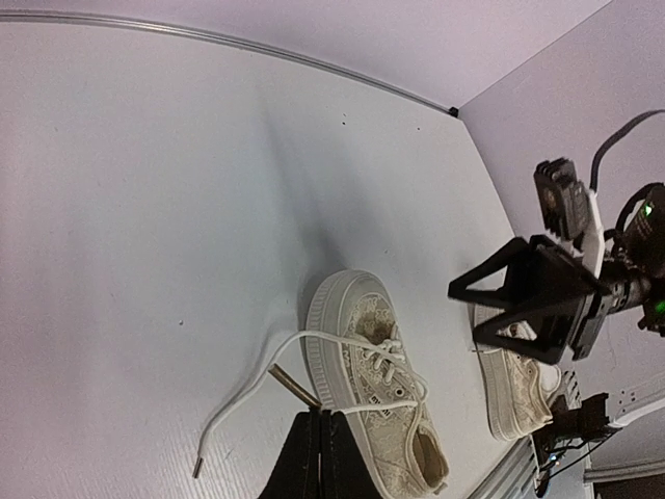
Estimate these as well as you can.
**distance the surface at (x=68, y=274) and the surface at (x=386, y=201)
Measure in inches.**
Looks like 16.2 inches.

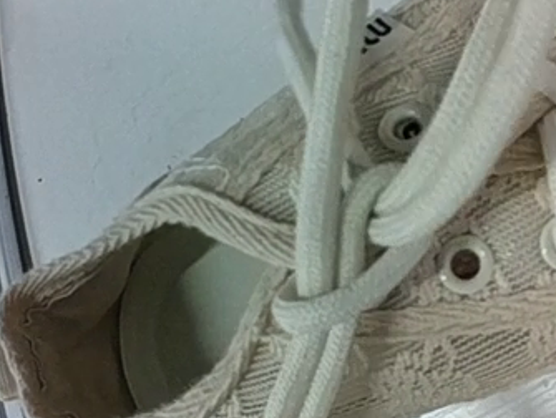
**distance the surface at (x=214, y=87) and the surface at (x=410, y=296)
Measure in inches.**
Looks like 5.7 inches.

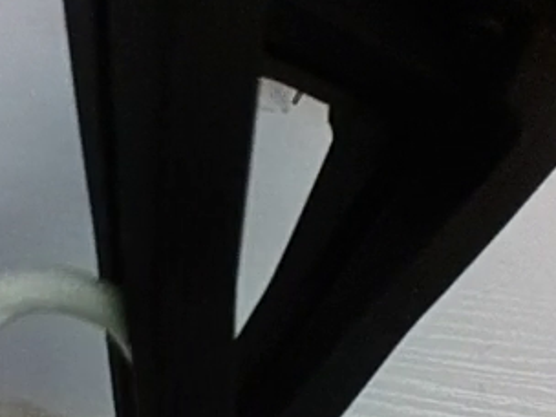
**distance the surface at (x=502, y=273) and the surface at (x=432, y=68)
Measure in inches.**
Looks like 8.5 inches.

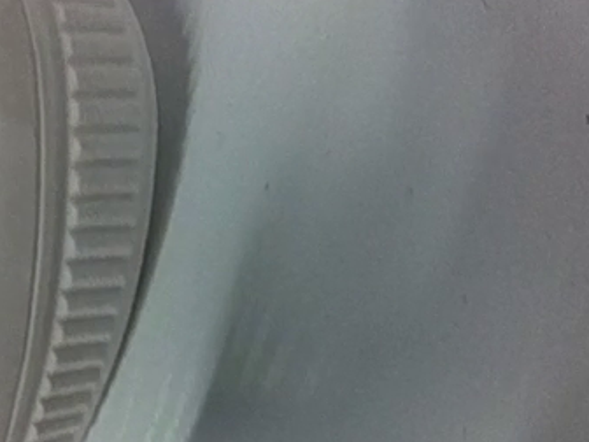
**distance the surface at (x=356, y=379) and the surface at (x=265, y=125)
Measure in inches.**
Looks like 1.9 inches.

